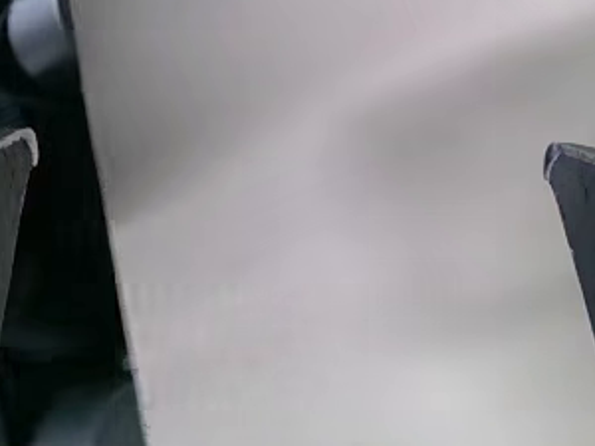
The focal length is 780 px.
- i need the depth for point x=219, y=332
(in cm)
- 20.7 centimetres
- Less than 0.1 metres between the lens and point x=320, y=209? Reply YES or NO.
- NO
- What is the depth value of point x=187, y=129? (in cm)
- 22.1 centimetres
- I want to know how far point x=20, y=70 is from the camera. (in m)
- 0.408 metres
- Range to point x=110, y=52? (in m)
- 0.238 metres
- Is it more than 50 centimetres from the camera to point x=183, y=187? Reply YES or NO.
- NO
